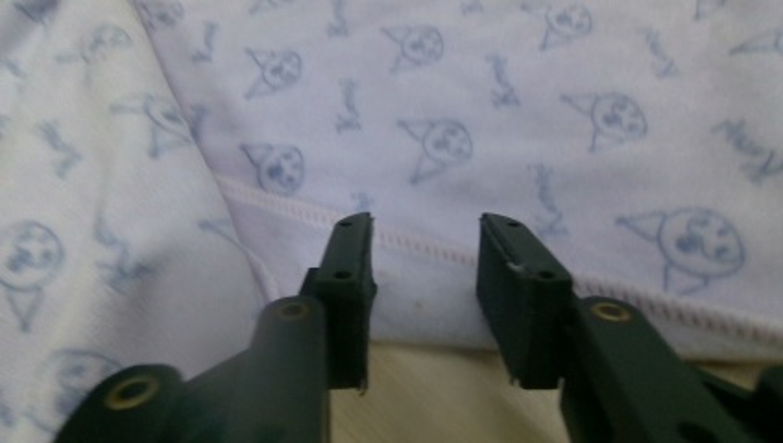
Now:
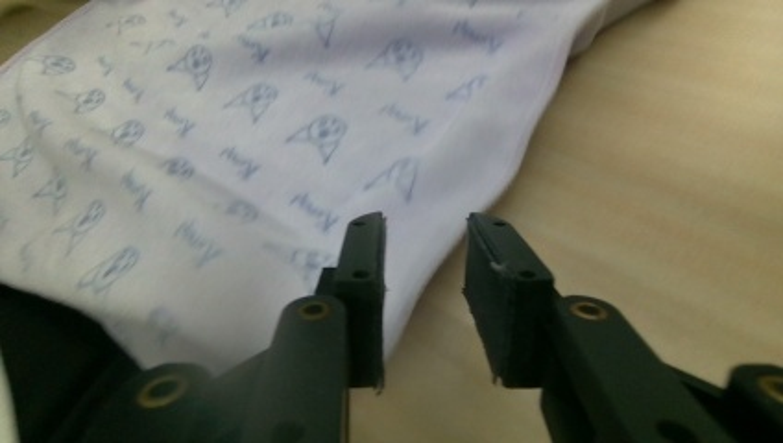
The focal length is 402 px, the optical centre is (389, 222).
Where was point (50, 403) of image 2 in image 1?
out of view
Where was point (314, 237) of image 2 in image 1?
hidden
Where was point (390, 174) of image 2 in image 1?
hidden
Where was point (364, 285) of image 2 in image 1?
on the gripper
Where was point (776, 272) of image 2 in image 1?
out of view
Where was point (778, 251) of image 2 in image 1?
out of view
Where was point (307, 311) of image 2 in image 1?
on the gripper
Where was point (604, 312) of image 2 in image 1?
on the gripper
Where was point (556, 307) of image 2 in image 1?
on the gripper
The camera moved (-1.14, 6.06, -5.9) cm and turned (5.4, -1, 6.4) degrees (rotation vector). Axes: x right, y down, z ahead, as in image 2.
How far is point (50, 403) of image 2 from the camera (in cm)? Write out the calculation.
In image 1: out of view, so can't triangulate
Estimated depth: about 19.1 cm
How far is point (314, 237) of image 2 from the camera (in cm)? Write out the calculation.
In image 1: hidden, so can't triangulate
Estimated depth: about 16.5 cm
